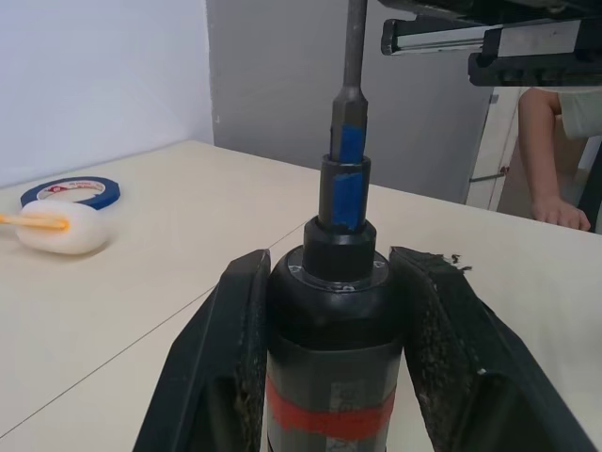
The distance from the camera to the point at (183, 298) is 31 cm.
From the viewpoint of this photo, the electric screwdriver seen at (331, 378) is 8 cm away.
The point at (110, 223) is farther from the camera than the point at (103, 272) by 9 cm.
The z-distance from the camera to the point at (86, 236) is 35 cm.
